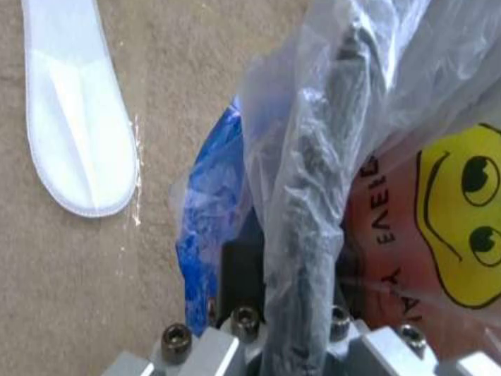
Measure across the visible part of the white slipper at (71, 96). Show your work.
Real size ~ 10.3 cm
Edge pixels: (25, 105), (119, 88)
Size in the image = sqrt((119 - 25)**2 + (105 - 88)**2) = 96 px
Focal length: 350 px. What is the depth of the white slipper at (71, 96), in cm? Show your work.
Depth = focal length * real size / size in the image = 350 * 10.3 / 96 = 37.6 cm
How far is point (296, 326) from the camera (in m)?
0.093
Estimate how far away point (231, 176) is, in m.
0.160
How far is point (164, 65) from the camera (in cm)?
47.5
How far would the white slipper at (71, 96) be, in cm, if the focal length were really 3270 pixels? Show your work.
Depth = focal length * real size / size in the image = 3270 * 10.3 / 96 = 350.8 cm
